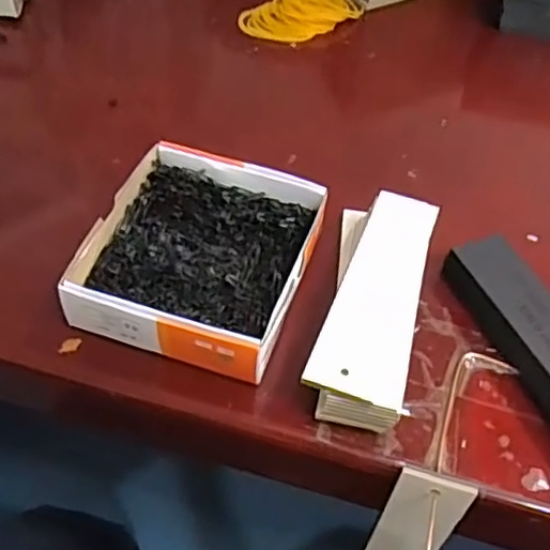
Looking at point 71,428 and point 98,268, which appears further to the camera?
point 71,428

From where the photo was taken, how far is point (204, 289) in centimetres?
34.0

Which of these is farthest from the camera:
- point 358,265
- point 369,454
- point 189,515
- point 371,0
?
point 189,515

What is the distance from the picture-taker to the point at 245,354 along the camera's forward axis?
0.304m

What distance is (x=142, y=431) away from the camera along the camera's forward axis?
3.412 ft

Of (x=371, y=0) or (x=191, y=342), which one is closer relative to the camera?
(x=191, y=342)

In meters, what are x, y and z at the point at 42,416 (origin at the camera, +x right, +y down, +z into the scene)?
(-0.348, 0.212, 1.037)

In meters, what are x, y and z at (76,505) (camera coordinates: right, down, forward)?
(-0.293, 0.340, 1.018)

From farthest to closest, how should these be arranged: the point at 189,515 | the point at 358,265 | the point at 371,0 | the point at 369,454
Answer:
the point at 189,515, the point at 371,0, the point at 358,265, the point at 369,454

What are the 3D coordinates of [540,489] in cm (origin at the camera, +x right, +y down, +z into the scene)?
(11.6, 9.3, 29.6)

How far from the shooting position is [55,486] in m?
1.024

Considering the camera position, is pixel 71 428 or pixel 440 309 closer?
pixel 440 309

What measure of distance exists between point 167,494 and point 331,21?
2.443 feet

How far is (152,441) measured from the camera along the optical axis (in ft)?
3.407

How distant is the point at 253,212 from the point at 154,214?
0.051 m

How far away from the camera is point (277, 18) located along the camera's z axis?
51.8 centimetres

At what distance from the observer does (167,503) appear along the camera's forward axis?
101.6 cm

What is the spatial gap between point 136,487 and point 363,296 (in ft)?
2.639

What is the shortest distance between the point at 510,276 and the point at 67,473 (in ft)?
2.805

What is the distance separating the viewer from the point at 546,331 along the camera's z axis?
328 millimetres

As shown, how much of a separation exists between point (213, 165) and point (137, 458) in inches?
29.96

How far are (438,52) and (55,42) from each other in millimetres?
321

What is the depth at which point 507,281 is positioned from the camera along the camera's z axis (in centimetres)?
34.8
